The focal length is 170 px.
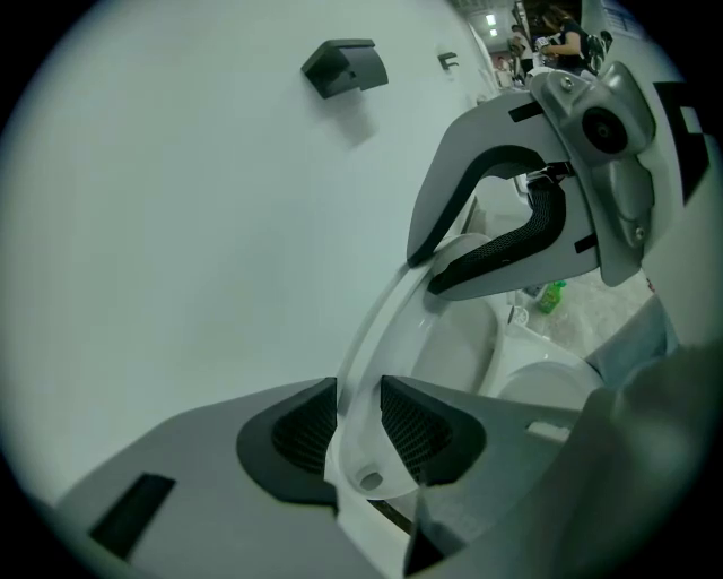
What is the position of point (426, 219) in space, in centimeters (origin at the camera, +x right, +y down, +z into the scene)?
(3.7, -4.0, 9.1)

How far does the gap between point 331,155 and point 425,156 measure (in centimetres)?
47.1

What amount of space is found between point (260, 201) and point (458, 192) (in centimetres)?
33.4

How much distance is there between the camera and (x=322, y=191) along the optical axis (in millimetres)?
350

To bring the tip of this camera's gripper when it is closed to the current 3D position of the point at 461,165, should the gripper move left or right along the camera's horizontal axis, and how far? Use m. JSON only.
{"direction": "right", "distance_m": 0.040}

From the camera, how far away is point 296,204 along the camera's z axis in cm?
32.1

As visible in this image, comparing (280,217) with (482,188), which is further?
(482,188)

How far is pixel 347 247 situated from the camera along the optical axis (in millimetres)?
428

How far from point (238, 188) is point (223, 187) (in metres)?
0.028

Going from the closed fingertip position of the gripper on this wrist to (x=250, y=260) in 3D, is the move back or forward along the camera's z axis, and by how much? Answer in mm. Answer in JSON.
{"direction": "forward", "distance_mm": 178}

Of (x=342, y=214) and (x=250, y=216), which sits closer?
(x=250, y=216)

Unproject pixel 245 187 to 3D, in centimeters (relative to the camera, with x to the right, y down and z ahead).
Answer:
(-21.1, -18.6, 24.8)

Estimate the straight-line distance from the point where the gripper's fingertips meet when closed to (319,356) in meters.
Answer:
0.360

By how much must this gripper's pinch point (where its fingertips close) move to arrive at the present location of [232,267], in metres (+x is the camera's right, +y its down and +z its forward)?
(-0.247, -0.094, 0.159)

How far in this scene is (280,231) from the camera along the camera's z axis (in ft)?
1.030

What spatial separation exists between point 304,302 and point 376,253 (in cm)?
25.5

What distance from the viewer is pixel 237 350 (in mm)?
297

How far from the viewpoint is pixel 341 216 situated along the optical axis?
1.305 ft

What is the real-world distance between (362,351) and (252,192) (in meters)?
0.334

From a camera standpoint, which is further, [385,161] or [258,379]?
[385,161]

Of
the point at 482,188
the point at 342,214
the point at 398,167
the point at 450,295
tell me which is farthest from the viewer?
the point at 482,188

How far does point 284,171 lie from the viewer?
0.284 meters

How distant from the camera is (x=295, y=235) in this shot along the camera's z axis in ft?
1.099

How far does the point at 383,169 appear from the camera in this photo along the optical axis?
44.9 centimetres

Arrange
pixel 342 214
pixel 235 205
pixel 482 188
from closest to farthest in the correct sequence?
pixel 235 205, pixel 342 214, pixel 482 188

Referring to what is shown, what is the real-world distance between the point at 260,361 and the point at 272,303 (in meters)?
0.134

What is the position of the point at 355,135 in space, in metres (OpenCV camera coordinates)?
(-0.017, -0.405, 0.357)
